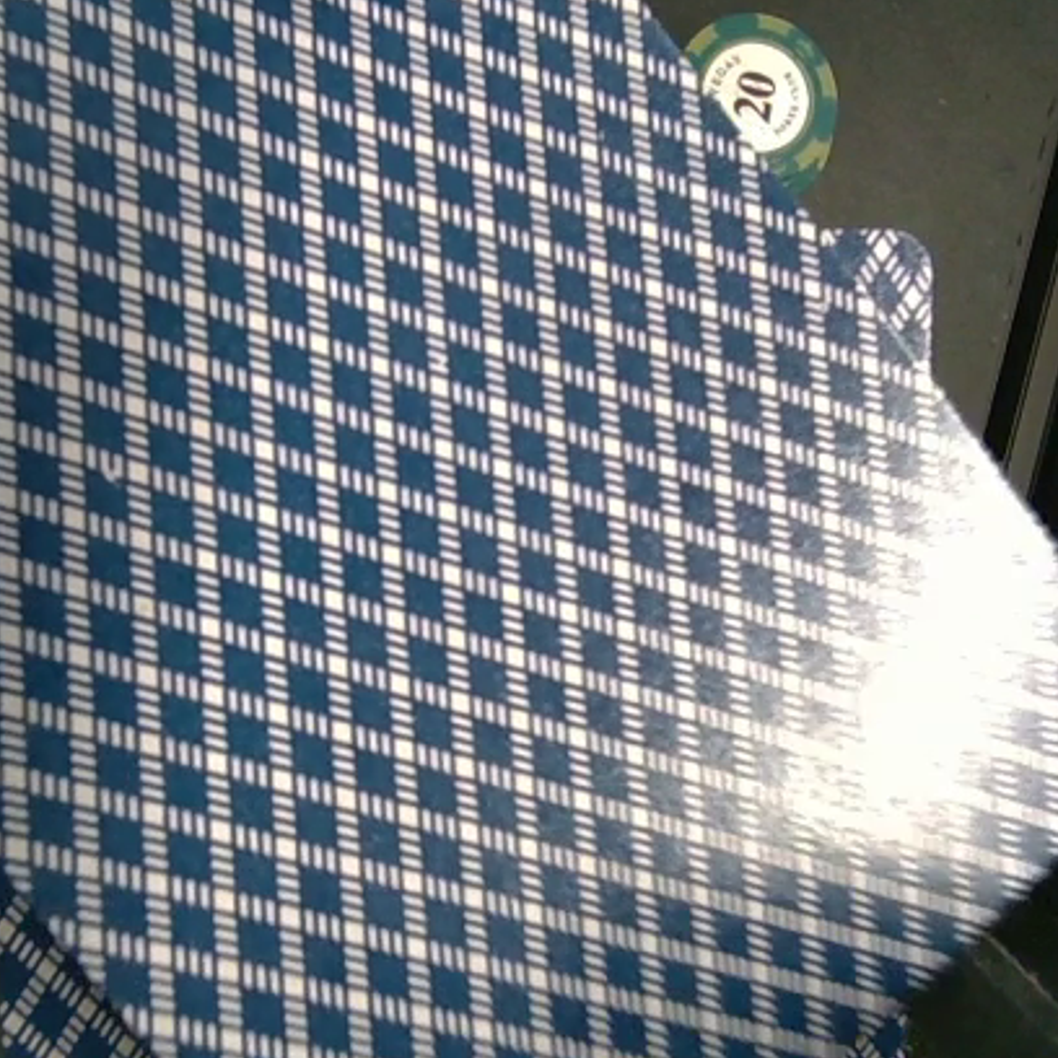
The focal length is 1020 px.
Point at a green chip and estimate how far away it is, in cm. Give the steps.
Position in the image: (761, 66)
Edges: (718, 19), (828, 147)
Size in the image = √((828 - 718)² + (147 - 19)²) = 169 px
Actual size ≈ 3.9 cm
Distance = focal length · actual size / size in the image = 1020 · 3.9 / 169 = 23.5 cm
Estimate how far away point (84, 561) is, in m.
0.057
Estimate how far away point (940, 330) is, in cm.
26.9
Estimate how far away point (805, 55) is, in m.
0.236
